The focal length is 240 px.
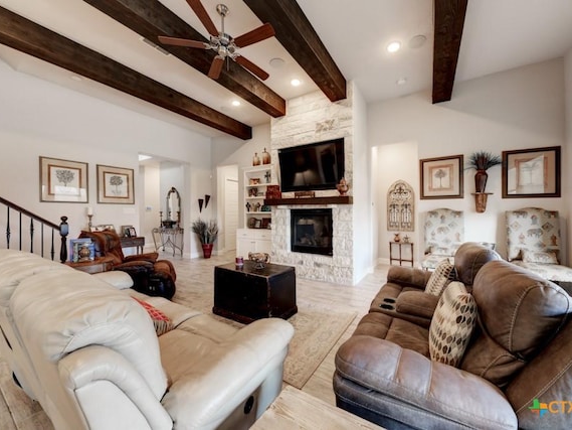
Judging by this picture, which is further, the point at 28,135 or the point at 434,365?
the point at 28,135

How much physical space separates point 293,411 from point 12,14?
4.46 meters

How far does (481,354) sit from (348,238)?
9.61 ft

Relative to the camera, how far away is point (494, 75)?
352 cm

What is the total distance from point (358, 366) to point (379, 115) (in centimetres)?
460

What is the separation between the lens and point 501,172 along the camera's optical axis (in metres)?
3.49

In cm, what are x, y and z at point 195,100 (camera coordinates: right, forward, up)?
(-168, 469, 216)

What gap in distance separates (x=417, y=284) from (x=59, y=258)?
5.17 m

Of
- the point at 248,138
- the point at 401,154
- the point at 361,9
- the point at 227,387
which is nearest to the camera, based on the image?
the point at 227,387

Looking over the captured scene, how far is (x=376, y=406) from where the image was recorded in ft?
2.97

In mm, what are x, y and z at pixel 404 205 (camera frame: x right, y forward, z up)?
(2492, 4947, 189)

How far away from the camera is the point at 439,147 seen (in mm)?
3940

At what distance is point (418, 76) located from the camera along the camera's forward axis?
362 cm

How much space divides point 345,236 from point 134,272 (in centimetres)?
298

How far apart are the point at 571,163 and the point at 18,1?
6521 mm

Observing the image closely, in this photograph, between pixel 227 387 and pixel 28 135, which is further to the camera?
pixel 28 135

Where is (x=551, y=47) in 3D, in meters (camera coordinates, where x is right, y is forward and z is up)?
(3.40, 2.93, 2.14)

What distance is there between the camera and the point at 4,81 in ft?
12.3

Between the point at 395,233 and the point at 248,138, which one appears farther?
the point at 248,138

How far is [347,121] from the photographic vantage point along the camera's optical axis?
390cm

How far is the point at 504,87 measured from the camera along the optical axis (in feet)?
11.4

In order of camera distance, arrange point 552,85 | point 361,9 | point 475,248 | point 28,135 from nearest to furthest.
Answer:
point 475,248, point 361,9, point 552,85, point 28,135

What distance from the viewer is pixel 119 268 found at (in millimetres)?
3110
